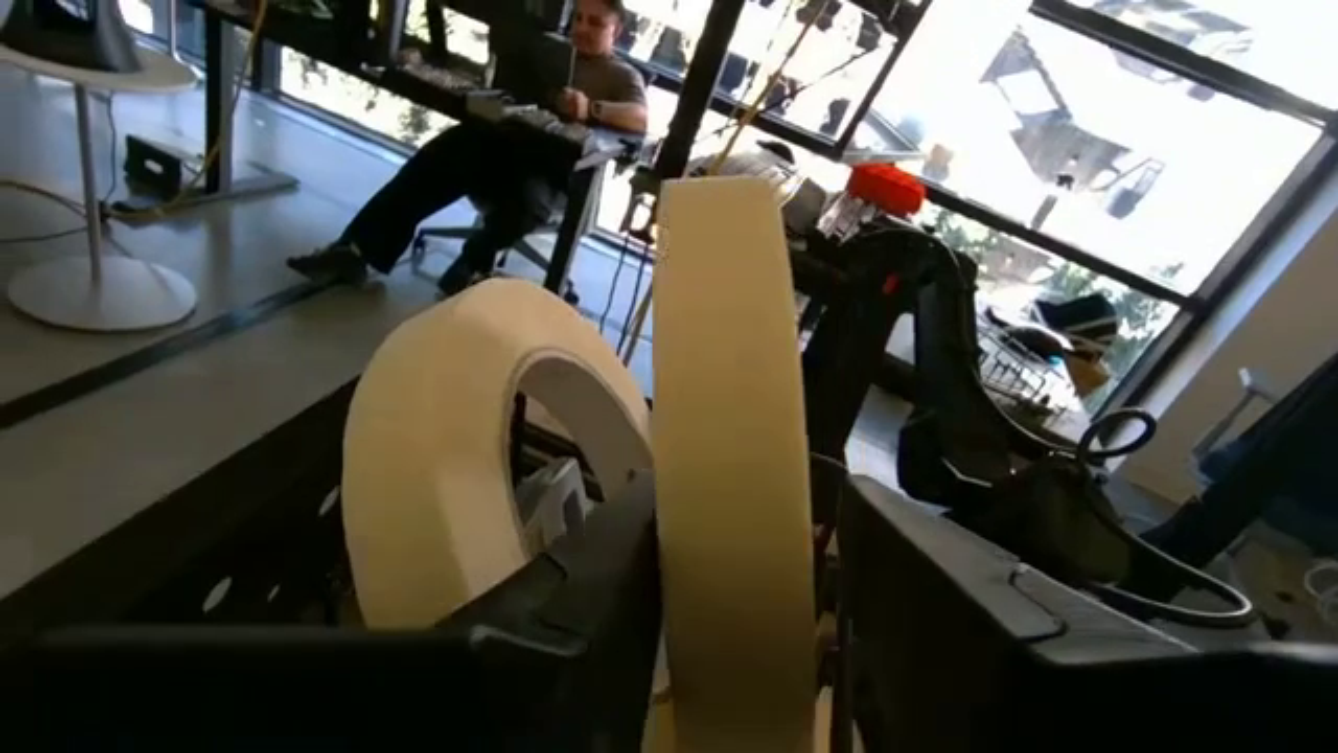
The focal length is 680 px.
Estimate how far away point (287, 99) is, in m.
3.849
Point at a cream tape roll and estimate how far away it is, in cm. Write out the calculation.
Position in the image: (732, 398)
Edge pixels: (655, 467), (808, 464)
Apparent span = sqrt((808 - 655)^2 + (467 - 464)^2) = 153 px
Actual span ≈ 1.9 cm
Distance = focal length * actual span / apparent span = 680 * 1.9 / 153 = 8.4 cm
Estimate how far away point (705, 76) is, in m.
0.996
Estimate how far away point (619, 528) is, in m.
0.082
